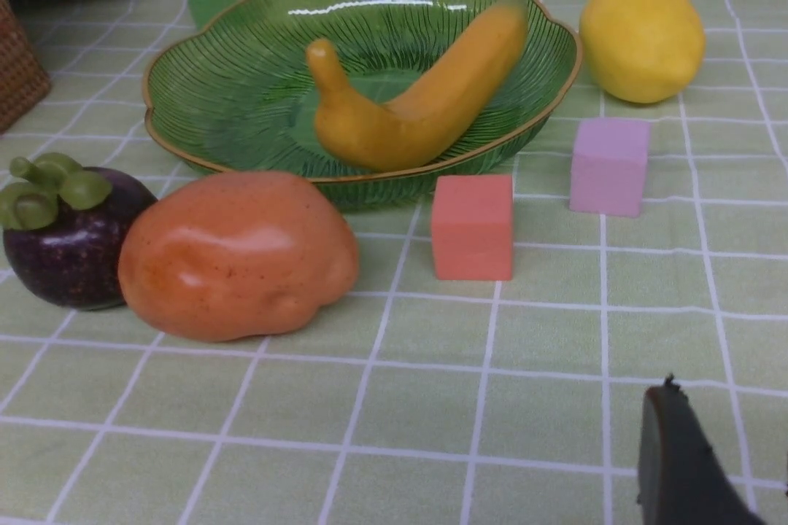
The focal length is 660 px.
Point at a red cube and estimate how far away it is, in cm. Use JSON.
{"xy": [472, 225], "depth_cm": 27.9}
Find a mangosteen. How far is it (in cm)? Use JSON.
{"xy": [68, 240], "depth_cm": 27.8}
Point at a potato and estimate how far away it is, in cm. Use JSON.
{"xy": [237, 254], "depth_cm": 25.4}
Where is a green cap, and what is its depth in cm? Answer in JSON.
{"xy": [51, 185], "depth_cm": 27.6}
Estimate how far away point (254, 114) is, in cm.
42.0
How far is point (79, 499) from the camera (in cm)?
23.6
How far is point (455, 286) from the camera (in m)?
0.301
